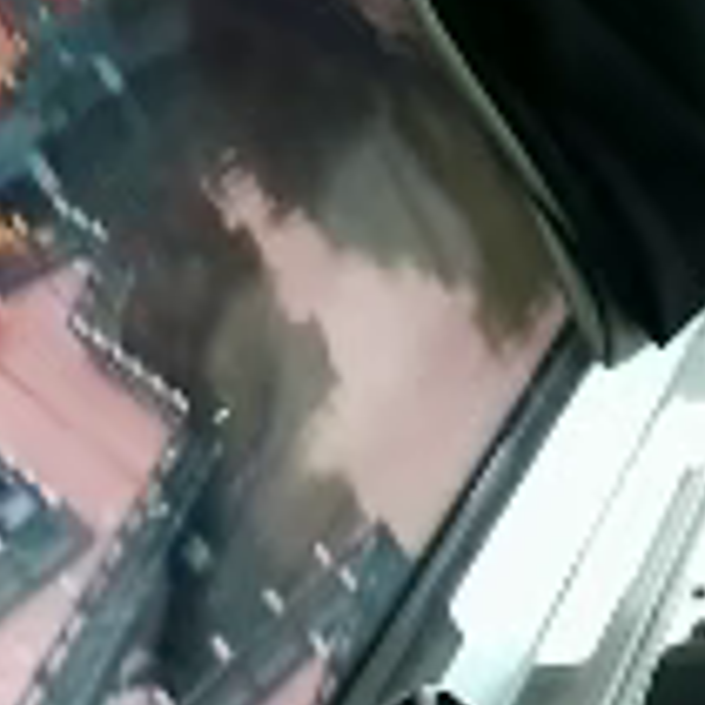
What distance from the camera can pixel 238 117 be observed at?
0.67 metres

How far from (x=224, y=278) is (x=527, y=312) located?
0.683ft

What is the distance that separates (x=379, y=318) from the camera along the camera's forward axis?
71.4 cm

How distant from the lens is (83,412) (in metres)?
0.58

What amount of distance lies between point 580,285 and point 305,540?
23.8cm

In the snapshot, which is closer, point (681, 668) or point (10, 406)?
point (10, 406)

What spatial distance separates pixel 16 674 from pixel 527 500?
0.31 metres

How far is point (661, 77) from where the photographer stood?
0.81 meters

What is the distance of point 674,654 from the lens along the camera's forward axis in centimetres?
77.5

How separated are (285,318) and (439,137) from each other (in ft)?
0.50

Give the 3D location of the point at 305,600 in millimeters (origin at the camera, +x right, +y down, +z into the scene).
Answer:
(-19, 100, 645)

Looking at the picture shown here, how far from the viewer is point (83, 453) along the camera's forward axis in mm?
574

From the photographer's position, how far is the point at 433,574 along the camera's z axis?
0.71 metres

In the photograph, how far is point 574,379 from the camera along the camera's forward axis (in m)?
0.82

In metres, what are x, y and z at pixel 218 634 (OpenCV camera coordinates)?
(-0.051, 0.106, 0.605)

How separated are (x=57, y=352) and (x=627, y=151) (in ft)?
1.14

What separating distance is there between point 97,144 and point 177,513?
139 millimetres

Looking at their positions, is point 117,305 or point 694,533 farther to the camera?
point 694,533

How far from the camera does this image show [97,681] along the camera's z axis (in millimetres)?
558

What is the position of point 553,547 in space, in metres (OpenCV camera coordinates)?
(0.098, 0.095, 0.780)
